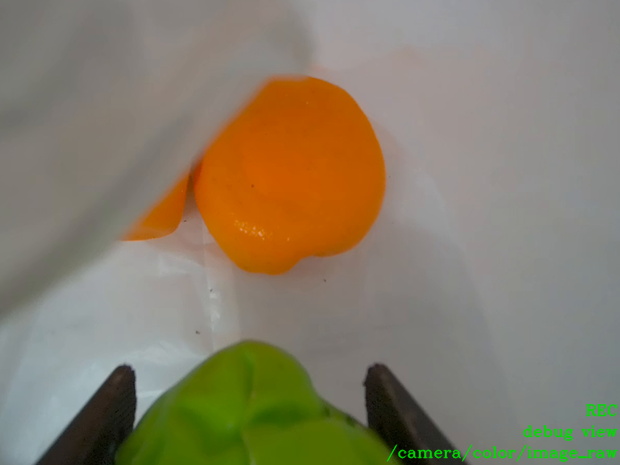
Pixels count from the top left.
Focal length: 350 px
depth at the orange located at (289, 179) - 12.5 cm
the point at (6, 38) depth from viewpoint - 16.2 cm
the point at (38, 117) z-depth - 15.9 cm
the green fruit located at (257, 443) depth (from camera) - 6.8 cm
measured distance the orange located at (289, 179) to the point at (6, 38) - 19.2 cm
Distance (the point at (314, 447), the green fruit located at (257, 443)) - 1.0 cm
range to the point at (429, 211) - 17.7 cm
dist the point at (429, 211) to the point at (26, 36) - 23.7 cm
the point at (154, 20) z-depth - 17.3 cm
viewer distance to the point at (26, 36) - 16.3 cm
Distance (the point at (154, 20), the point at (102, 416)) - 18.5 cm
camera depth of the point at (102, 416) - 7.3 cm
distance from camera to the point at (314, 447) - 6.9 cm
